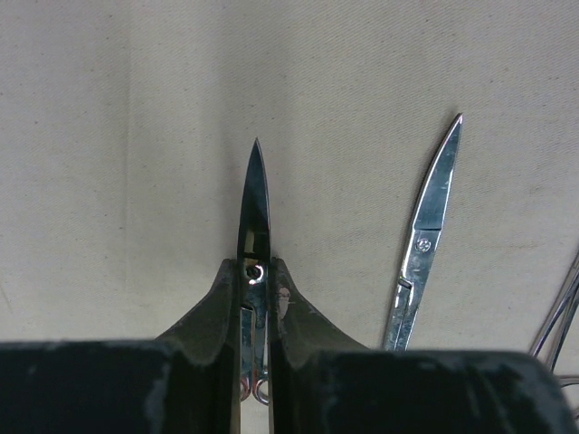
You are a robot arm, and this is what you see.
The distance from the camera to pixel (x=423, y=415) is 0.032 m.
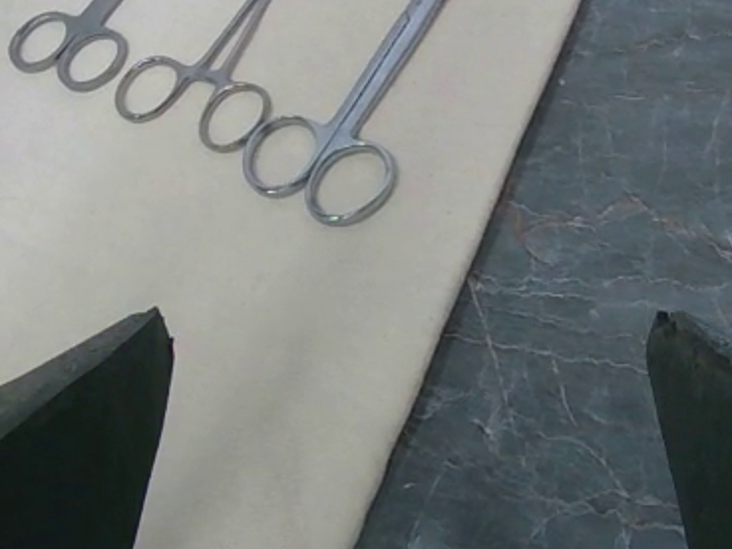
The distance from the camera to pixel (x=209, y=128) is 0.304 m.
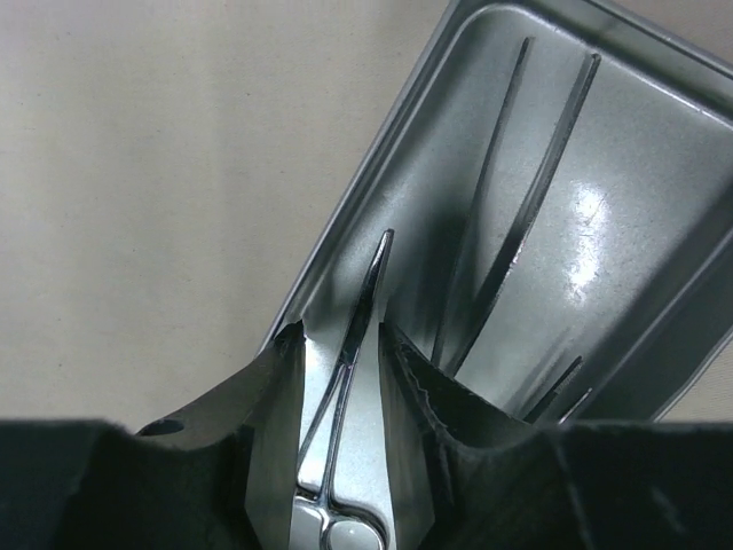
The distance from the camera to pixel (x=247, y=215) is 0.149 m.
